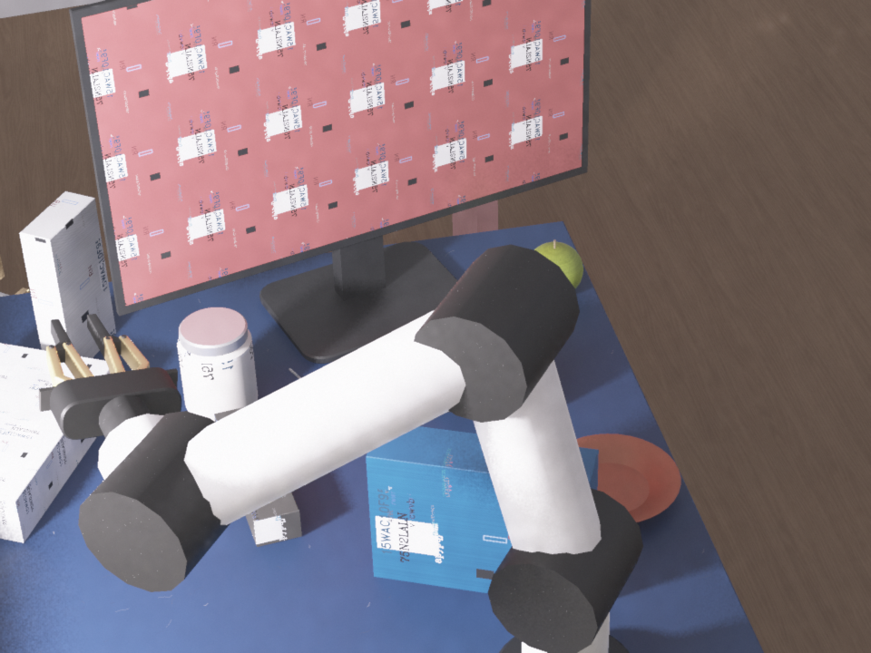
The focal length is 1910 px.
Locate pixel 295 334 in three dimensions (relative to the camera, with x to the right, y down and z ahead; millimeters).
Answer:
(-161, 9, 2190)

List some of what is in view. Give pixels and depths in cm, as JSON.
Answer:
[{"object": "monitor", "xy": [319, 143], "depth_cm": 209.3}, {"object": "jar", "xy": [216, 362], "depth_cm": 202.4}]

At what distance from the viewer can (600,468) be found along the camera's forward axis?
1.993m

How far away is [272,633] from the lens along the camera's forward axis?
1820mm

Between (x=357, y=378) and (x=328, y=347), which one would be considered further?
(x=328, y=347)

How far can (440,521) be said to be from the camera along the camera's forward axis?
1.812 metres

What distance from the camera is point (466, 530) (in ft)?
5.940

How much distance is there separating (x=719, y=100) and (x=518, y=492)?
104.53 inches

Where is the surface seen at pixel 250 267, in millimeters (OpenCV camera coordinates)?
(-207, -67, 2137)

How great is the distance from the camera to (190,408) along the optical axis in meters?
2.080

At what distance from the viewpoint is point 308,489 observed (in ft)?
6.517

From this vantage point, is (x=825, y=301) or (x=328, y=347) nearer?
(x=328, y=347)

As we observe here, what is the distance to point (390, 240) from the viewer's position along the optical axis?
3688 millimetres

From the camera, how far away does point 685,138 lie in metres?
3.966

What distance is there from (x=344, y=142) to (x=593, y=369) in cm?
37.6

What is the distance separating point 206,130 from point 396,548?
49.8 cm

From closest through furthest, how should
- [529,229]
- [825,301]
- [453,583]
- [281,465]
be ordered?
[281,465]
[453,583]
[529,229]
[825,301]

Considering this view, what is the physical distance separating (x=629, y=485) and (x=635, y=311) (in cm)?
152.8
